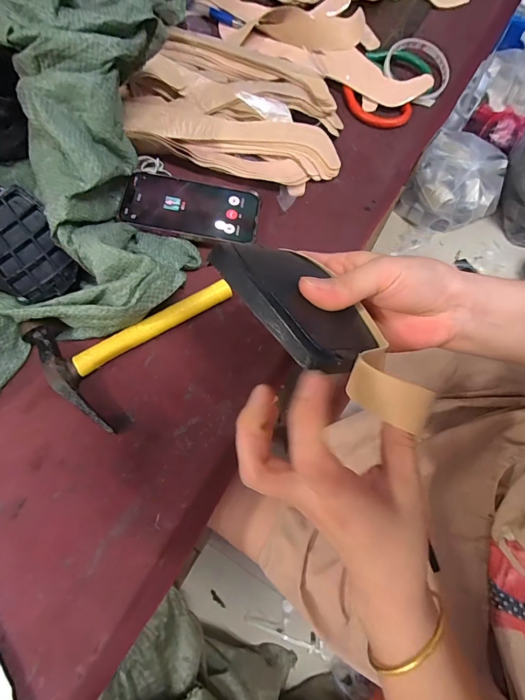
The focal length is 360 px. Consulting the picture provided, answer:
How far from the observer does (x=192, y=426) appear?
348 millimetres

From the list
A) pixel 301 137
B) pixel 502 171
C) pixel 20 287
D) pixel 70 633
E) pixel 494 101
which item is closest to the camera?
pixel 70 633

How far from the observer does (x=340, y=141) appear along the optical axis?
436mm

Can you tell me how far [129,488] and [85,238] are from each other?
0.763 ft

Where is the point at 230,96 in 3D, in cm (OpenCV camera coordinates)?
(-3.8, -30.1, 42.3)

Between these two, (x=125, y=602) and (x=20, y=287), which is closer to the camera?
(x=125, y=602)

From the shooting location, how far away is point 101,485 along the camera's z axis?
1.098 ft

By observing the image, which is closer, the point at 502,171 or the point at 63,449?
the point at 63,449

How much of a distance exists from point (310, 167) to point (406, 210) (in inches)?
34.93

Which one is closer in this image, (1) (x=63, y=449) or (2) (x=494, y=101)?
(1) (x=63, y=449)

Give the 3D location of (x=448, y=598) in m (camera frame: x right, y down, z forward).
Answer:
(0.153, 0.205, 0.294)

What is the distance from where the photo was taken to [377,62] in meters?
0.46

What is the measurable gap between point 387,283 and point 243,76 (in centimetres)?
40.2

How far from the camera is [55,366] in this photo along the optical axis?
1.105 feet

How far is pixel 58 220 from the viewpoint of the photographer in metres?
0.31

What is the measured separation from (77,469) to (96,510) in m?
0.04

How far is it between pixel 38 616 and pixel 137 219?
0.38 m

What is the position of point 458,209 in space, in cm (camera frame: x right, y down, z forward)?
(59.7, -42.8, 108.7)

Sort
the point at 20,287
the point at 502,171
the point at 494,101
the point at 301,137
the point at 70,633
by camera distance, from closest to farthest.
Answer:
1. the point at 70,633
2. the point at 20,287
3. the point at 301,137
4. the point at 502,171
5. the point at 494,101

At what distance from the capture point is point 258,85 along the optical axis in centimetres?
42.8

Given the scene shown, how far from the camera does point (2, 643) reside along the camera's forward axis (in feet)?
0.97

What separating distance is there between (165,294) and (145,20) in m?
0.25

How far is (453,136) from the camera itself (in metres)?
1.11
